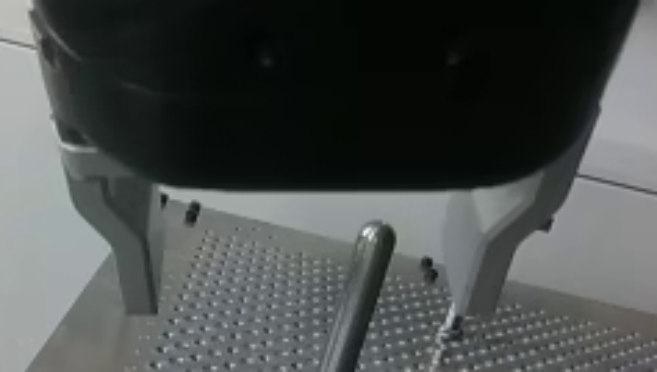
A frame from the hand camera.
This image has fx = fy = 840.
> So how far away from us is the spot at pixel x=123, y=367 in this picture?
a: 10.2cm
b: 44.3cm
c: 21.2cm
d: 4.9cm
b: 44.3cm
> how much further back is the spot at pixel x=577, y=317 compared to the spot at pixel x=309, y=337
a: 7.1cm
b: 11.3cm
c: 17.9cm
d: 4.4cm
c: 17.9cm
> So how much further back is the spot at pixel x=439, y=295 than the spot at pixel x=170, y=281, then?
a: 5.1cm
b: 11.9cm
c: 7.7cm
b: 11.9cm
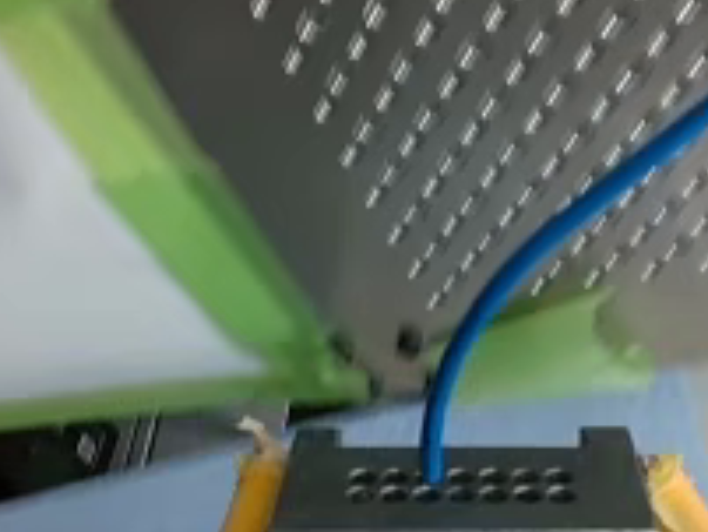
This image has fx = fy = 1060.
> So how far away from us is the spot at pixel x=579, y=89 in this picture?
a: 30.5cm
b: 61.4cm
a: 30.5cm
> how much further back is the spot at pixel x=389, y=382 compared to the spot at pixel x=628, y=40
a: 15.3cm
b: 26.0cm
a: 15.3cm
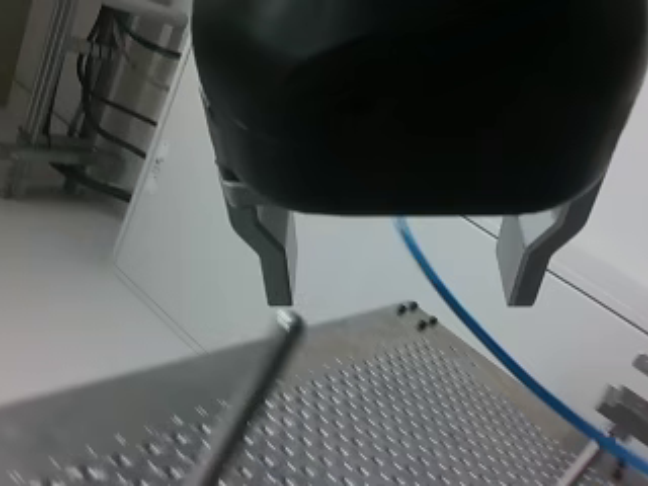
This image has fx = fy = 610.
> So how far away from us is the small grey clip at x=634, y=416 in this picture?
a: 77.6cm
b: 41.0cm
b: 41.0cm
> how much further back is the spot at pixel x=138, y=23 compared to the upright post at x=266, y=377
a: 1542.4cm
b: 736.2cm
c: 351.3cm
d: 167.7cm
d: 167.7cm
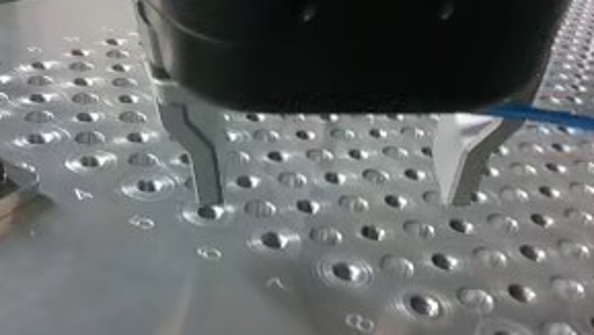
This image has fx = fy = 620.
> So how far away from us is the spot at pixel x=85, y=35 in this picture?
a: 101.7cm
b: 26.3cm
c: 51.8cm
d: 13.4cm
b: 26.3cm
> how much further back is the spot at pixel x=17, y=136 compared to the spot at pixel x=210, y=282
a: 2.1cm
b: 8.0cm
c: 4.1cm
c: 4.1cm
